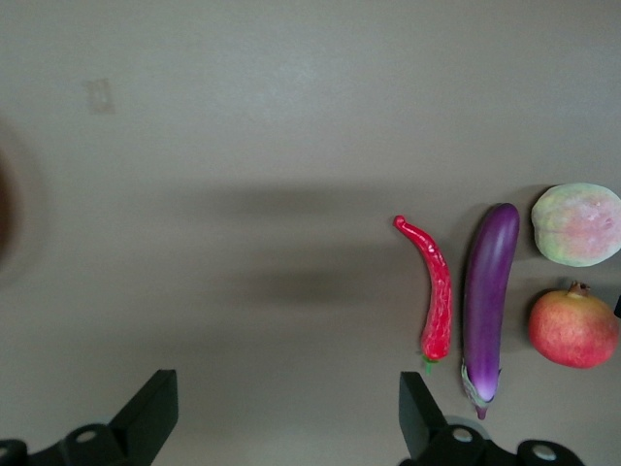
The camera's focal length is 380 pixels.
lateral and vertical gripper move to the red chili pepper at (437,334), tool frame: 5.4 in to the right and 2.3 in down
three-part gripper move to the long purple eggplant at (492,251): 7.1 in to the right, 1.2 in up and 7.8 in forward
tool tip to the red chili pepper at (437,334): 10.5 in
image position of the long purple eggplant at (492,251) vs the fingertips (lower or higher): higher
